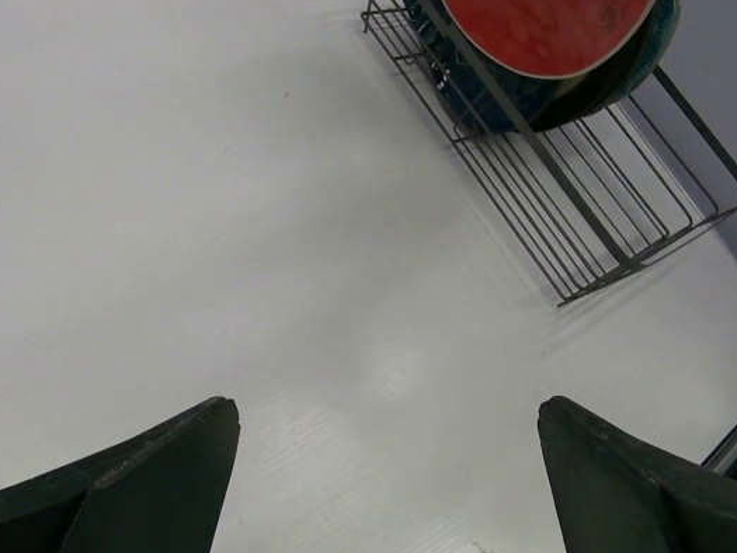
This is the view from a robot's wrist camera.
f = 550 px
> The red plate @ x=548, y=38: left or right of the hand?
right
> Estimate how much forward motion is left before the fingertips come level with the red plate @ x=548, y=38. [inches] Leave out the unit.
14.2
